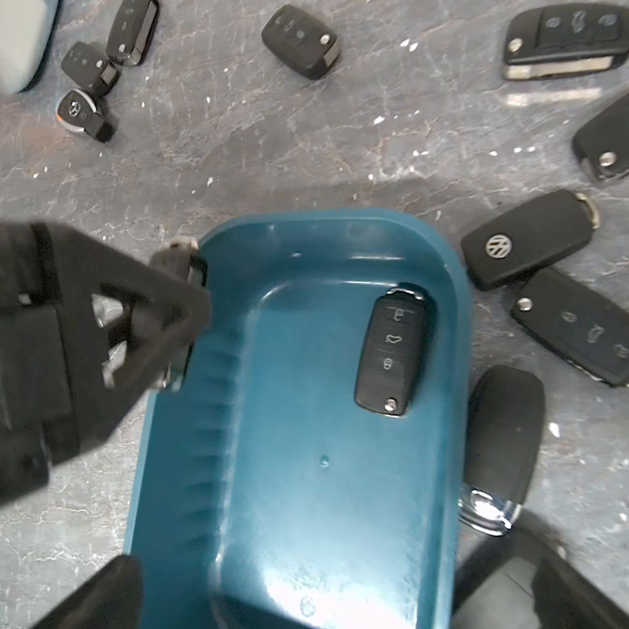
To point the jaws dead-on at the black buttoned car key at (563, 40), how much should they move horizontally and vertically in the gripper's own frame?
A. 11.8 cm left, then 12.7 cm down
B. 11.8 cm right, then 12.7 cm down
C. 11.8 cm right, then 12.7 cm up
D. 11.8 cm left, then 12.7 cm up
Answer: C.
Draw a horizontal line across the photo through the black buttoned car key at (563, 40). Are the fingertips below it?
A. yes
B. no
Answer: A.
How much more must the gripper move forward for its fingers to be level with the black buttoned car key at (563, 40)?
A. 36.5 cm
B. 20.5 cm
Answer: B.
